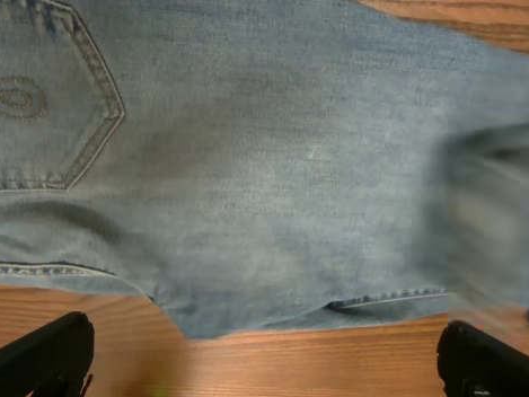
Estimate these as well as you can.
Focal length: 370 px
Q: Viewed from the camera, which direction does the faded denim @ (279, 169) move if it trades places with the back pocket @ (8, 113): left or right? Return JSON.
A: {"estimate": "left"}
Q: If someone named the wrong side of the faded denim @ (279, 169) for the back pocket @ (8, 113) from the camera's view, which side would the error say: right or left? Return JSON.
A: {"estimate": "right"}
